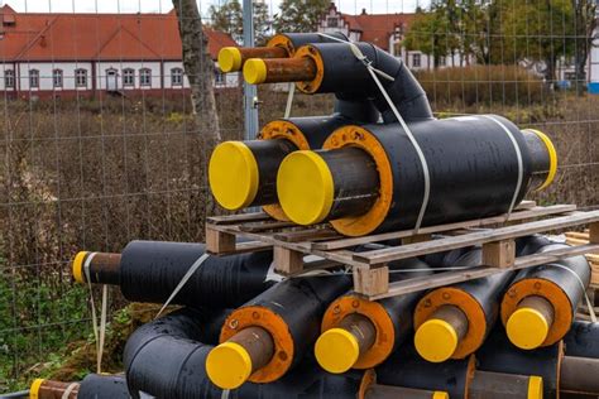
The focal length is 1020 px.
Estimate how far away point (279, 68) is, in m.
3.904
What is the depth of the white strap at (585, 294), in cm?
420.7
